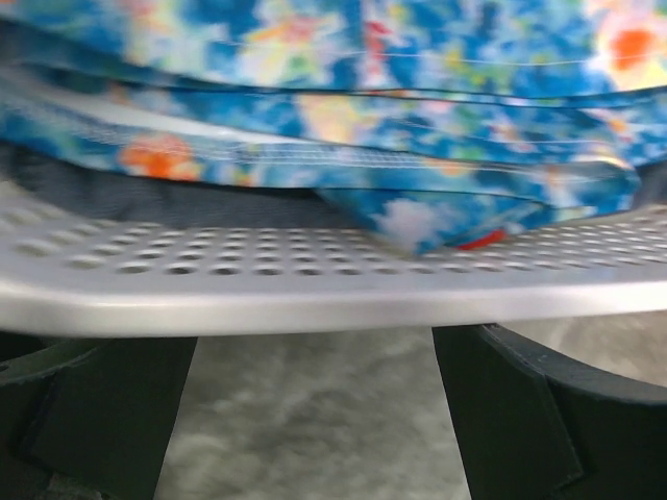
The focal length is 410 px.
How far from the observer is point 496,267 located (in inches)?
4.70

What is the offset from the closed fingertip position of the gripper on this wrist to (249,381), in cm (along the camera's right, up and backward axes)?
(-3.1, -4.1, -3.5)

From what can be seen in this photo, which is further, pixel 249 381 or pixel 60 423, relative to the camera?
pixel 249 381

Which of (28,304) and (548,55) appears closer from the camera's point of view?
(28,304)

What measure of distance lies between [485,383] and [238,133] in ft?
0.330

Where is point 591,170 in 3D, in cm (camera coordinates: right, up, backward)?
(9.4, 3.0, -14.6)

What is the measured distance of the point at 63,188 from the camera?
0.399ft

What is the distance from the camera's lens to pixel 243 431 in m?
0.186

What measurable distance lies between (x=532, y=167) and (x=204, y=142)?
0.110 metres

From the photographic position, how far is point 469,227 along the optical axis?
131 millimetres

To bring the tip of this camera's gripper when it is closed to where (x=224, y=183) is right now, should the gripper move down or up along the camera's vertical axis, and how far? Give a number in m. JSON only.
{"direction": "up", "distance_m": 0.039}

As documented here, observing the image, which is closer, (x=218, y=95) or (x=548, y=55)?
(x=218, y=95)

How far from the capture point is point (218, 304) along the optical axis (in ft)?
0.280

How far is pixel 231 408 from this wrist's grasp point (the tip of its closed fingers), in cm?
7.5

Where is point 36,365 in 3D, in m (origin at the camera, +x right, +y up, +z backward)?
(-0.057, -0.022, -0.078)

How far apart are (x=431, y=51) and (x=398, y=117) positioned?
2.7 centimetres

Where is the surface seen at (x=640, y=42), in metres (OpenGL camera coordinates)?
(0.116, 0.079, -0.152)

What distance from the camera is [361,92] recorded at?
0.436ft

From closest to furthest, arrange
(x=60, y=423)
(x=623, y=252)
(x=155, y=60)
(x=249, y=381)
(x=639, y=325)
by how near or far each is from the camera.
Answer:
1. (x=60, y=423)
2. (x=155, y=60)
3. (x=623, y=252)
4. (x=249, y=381)
5. (x=639, y=325)

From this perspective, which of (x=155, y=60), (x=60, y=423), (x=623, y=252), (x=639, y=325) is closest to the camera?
(x=60, y=423)

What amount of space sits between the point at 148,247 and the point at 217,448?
0.116 metres

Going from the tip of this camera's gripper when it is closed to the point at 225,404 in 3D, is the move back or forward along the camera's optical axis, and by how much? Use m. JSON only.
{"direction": "forward", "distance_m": 0.034}

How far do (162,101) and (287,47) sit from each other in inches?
1.66

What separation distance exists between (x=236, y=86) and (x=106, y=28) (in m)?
0.037

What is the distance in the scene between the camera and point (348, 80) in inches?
5.13

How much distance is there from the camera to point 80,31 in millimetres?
111

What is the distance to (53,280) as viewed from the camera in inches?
3.25
